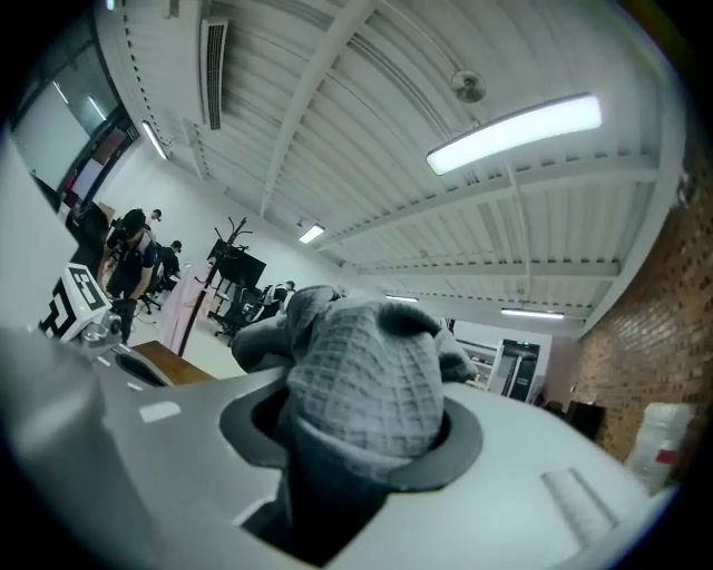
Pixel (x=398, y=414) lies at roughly 6.1 cm from the camera.
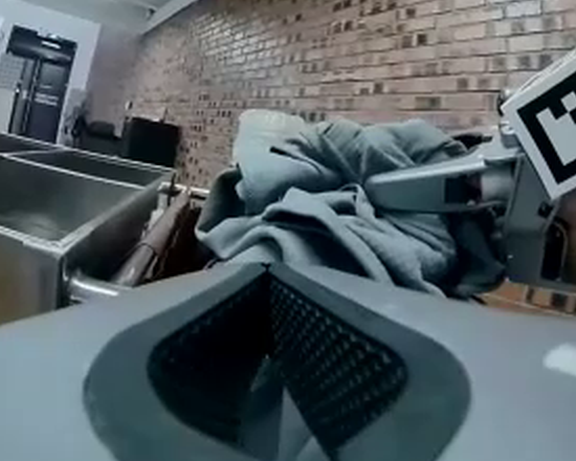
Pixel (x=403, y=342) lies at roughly 7.5 cm from the camera.
